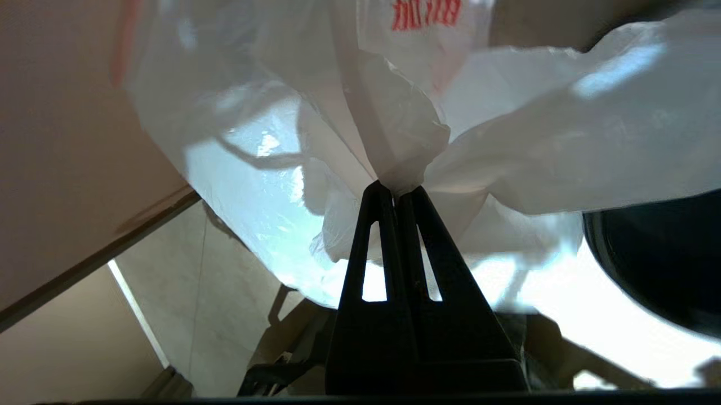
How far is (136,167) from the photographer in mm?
499

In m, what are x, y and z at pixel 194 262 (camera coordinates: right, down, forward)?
(-0.352, 0.116, 0.785)

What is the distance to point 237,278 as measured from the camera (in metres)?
0.771

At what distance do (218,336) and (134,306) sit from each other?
0.766 feet

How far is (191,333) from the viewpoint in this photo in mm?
901

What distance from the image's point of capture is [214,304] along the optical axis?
829 mm

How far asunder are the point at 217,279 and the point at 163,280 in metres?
0.151

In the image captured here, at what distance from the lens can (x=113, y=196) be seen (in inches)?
18.73

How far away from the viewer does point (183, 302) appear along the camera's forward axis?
2.810 ft

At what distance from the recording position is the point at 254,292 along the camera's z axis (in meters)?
0.777

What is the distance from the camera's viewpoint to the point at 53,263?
42.3 centimetres

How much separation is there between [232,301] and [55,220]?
0.440 meters

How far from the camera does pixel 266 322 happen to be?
0.816 metres

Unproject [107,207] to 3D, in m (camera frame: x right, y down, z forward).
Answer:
(-0.322, -0.001, 0.470)

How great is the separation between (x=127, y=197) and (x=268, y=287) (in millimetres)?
343

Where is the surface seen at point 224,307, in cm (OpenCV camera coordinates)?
(-30.2, 22.4, 82.6)

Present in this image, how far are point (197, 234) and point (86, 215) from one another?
30.2cm
